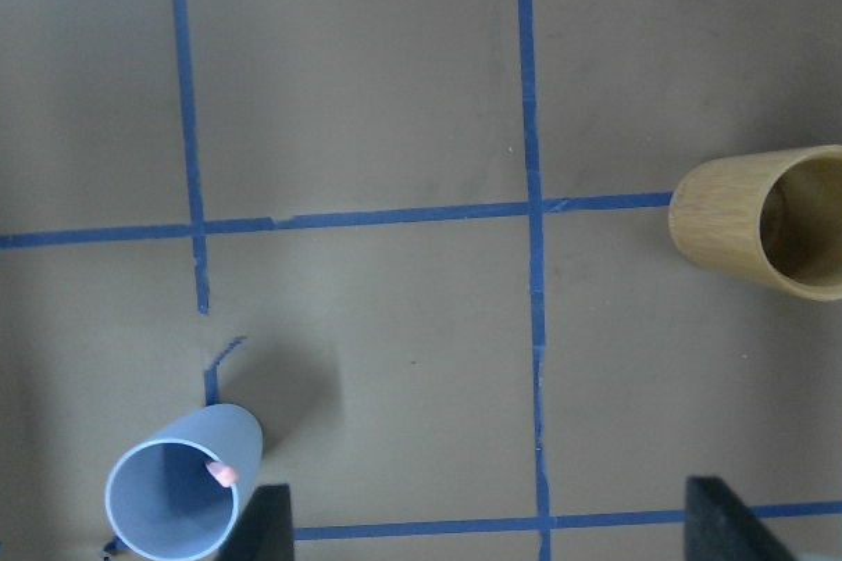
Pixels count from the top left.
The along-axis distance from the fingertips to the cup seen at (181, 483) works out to 27.1 centimeters.
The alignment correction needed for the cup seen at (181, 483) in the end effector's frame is 18.8 centimeters left and 12.7 centimeters down.
